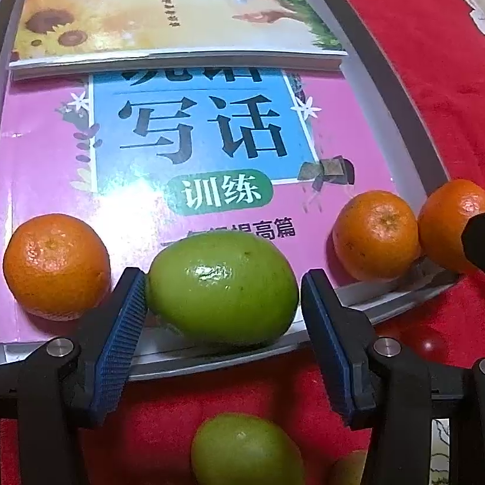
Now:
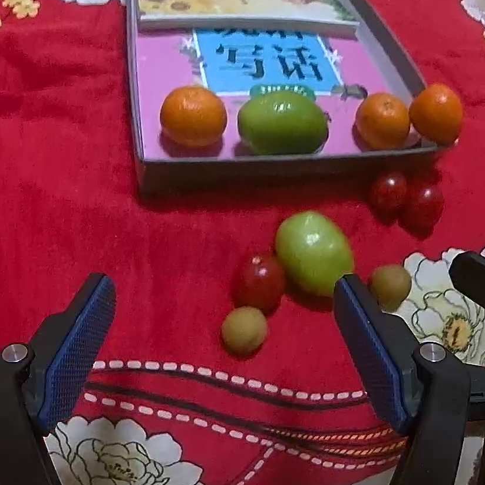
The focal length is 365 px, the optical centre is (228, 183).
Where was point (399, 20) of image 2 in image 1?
[399, 42]
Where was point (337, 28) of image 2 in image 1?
[315, 61]
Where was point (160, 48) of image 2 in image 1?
[38, 111]
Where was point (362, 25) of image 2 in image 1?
[351, 56]
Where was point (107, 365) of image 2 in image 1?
out of view
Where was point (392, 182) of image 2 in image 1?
hidden
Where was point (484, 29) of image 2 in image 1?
out of view
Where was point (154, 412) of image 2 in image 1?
out of view
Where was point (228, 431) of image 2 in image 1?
out of view
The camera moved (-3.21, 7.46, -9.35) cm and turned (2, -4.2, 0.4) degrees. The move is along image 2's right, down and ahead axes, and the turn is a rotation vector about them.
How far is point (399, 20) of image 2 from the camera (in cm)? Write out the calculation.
Match in image 1: (399, 42)
Lens distortion: too large to triangulate
Depth ≈ 35.1 cm
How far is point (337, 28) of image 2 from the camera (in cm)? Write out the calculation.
Match in image 1: (315, 61)
Lens distortion: too large to triangulate
Depth ≈ 31.1 cm
